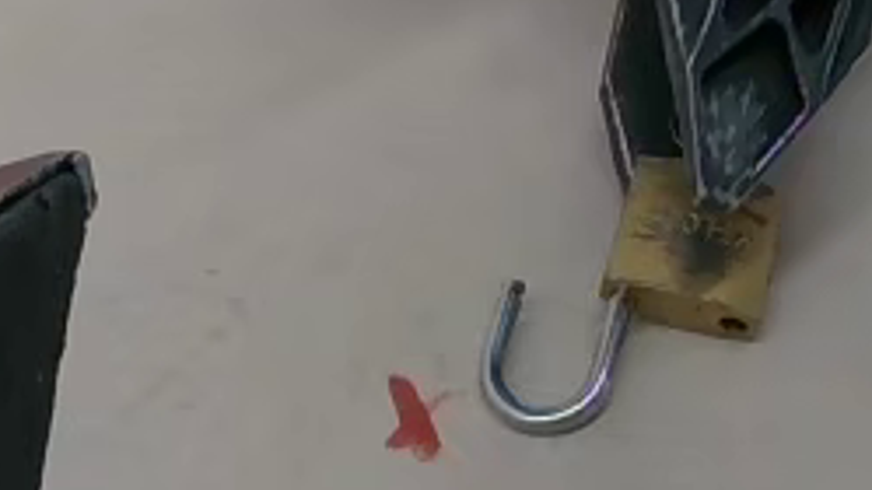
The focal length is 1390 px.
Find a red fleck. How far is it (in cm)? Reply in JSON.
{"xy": [418, 418], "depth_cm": 19.1}
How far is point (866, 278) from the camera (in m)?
0.201
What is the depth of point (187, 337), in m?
0.207
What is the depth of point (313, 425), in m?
0.192
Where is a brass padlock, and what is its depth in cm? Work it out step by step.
Location: (691, 267)
Endpoints: (620, 229), (772, 272)
Size in pixels = sqrt((772 - 620)**2 + (272 - 229)**2) = 158 px
Real size ~ 2.2 cm
Depth = focal length * real size / size in pixels = 1390 * 2.2 / 158 = 19.4 cm
